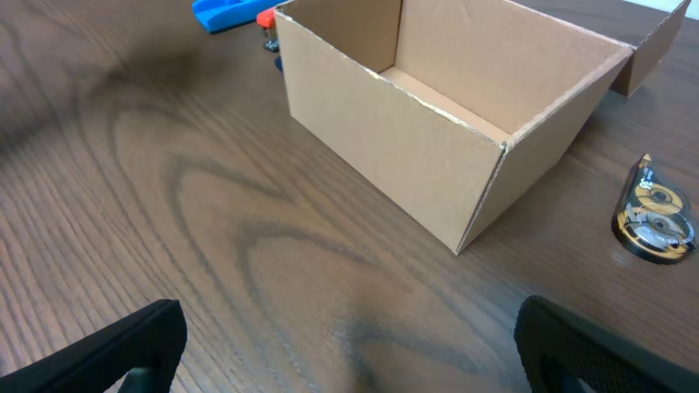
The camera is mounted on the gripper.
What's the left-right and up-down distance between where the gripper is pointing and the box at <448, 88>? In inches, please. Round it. right 4, up 1
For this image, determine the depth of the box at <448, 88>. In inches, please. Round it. 13
